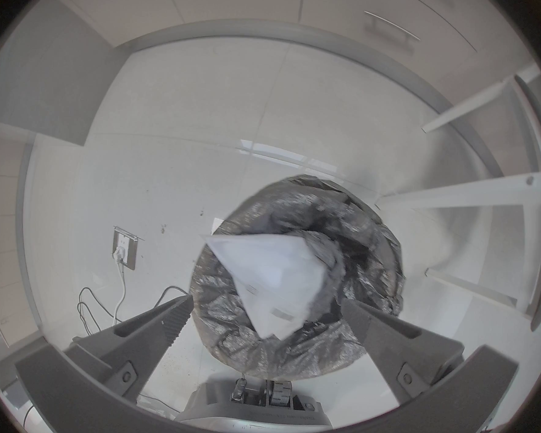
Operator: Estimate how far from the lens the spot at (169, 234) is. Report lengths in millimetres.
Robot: 388 millimetres.
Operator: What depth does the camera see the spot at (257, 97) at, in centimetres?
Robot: 38.3 centimetres.
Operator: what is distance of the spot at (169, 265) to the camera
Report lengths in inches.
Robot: 15.3 inches.
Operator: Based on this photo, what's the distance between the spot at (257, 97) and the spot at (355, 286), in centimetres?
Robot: 49.3 centimetres.
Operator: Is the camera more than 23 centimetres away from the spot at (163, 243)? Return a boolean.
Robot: True
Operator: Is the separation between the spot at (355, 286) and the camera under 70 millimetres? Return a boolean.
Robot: False
